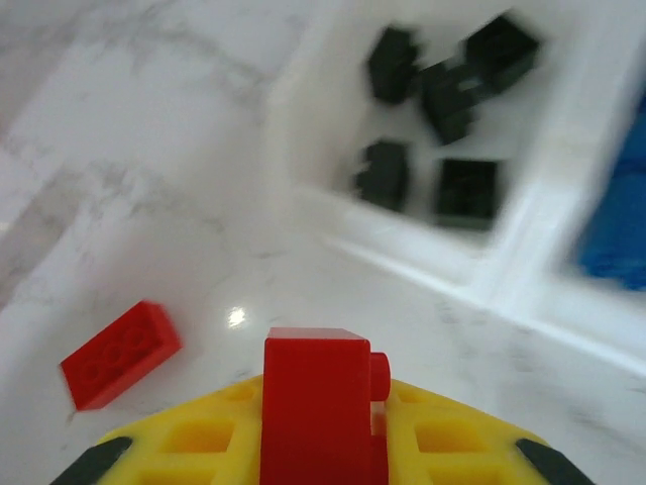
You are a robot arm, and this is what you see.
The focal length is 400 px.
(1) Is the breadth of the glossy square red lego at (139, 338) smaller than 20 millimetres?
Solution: no
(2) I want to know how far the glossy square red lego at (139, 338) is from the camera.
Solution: 225 millimetres
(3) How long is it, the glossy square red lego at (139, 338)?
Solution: 68 millimetres
